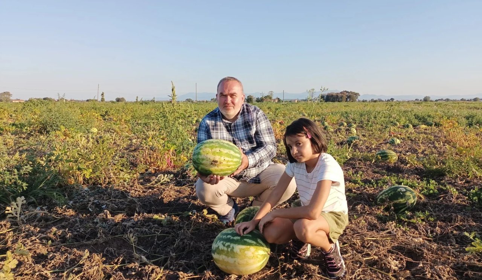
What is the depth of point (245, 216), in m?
2.90
